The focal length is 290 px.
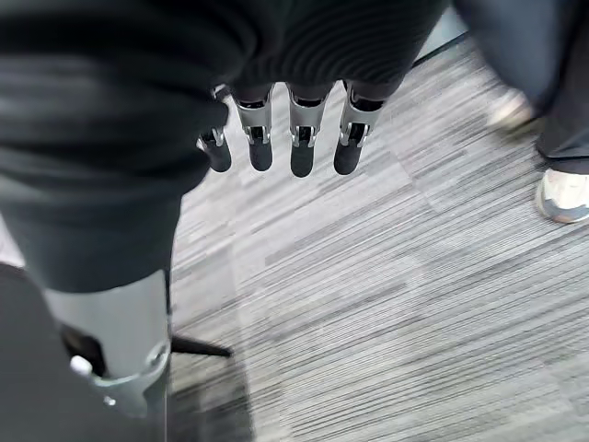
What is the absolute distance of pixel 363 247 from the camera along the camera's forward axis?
697 mm

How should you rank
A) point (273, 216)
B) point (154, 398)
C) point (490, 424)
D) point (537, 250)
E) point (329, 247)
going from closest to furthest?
point (154, 398) → point (490, 424) → point (537, 250) → point (329, 247) → point (273, 216)

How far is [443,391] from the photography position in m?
0.499

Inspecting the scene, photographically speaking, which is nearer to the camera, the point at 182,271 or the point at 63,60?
the point at 63,60

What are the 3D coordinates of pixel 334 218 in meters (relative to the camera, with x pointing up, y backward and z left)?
(0.046, -0.776, -0.147)

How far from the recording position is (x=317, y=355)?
63.0 centimetres

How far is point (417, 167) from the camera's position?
72.5cm

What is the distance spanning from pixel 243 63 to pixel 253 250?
804 mm

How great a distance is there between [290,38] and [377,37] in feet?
0.076

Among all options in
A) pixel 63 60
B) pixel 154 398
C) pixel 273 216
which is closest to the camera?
pixel 63 60

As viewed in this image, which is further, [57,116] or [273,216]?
[273,216]

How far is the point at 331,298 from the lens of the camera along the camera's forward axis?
26.61 inches

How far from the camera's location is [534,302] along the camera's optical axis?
49.5 cm

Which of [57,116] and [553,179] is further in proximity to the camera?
[553,179]

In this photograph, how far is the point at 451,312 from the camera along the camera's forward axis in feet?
1.796

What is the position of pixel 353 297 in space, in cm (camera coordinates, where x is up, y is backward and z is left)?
(-14.1, -65.1, -16.6)

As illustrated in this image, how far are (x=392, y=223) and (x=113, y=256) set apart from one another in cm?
69.7

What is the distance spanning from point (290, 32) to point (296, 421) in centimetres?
66.8

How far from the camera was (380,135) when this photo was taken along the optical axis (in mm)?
829

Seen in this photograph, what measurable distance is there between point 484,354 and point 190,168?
608 mm

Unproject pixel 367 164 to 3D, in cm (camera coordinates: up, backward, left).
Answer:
(19.8, -80.4, -24.4)

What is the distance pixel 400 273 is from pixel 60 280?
64.6cm

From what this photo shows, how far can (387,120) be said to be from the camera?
84.0cm
